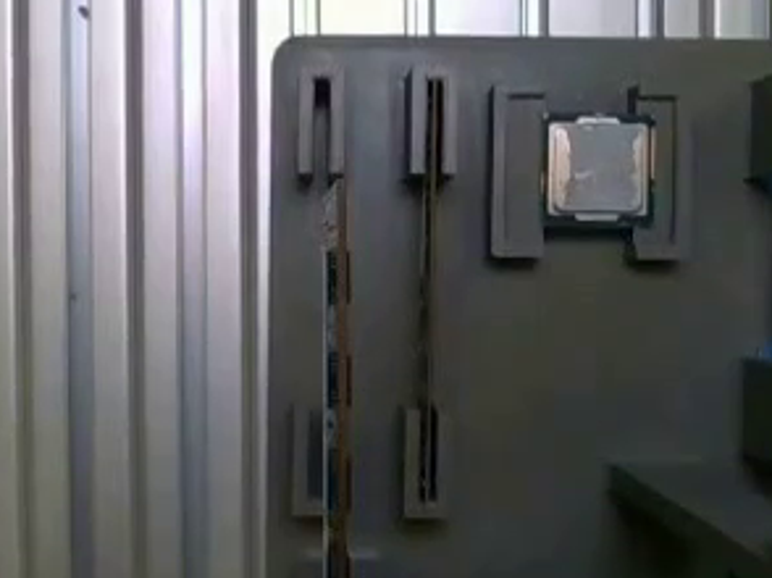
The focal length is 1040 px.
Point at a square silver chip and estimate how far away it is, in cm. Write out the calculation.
Pixel: (594, 153)
Edge pixels: (598, 116), (598, 219)
Size in pixels = 219 - 116 = 103 px
Physical size ≈ 3.3 cm
Depth = focal length · physical size / size in pixels = 1040 · 3.3 / 103 = 33.3 cm
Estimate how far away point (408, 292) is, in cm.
35.0
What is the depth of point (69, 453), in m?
0.362
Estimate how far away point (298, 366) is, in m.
0.354
